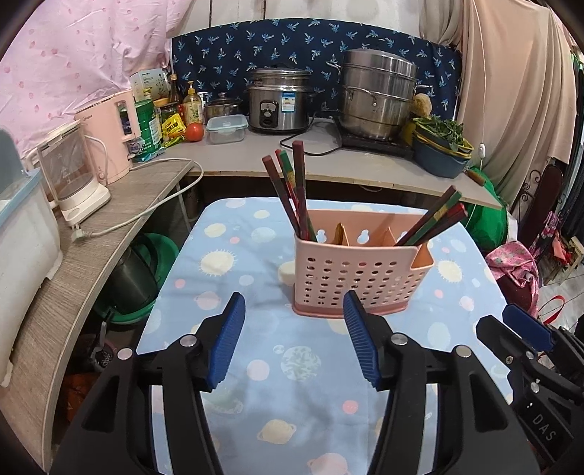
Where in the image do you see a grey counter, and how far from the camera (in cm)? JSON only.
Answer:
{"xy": [233, 158], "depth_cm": 64.3}

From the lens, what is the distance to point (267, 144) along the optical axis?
72.9 centimetres

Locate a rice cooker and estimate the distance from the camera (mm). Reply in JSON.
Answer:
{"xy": [279, 100], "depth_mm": 706}

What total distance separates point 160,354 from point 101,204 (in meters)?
0.524

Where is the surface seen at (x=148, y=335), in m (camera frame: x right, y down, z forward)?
(-0.218, 0.150, 0.276)

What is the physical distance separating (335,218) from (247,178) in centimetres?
45.8

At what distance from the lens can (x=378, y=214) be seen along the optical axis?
27.5cm

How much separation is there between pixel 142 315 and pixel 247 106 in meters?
0.949

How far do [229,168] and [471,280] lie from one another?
65.5cm

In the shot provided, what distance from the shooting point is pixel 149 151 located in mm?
628

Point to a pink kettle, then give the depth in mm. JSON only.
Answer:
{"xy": [110, 139], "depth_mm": 433}

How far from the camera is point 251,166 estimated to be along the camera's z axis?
0.605m

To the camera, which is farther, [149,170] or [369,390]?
[149,170]

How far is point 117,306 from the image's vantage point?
0.459m

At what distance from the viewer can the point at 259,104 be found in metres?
0.726

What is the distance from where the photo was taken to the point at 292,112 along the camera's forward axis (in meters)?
0.752

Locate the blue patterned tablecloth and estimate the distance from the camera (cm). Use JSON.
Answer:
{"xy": [255, 366], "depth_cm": 26.2}

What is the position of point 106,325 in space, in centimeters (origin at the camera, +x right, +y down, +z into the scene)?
(-45.1, 21.6, 39.0)

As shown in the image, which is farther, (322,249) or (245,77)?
(245,77)

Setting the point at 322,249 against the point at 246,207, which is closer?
the point at 322,249

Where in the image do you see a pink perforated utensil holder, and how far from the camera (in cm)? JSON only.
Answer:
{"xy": [359, 270], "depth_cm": 24.9}

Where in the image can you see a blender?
[77, 180]

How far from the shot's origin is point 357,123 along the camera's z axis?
0.699 meters
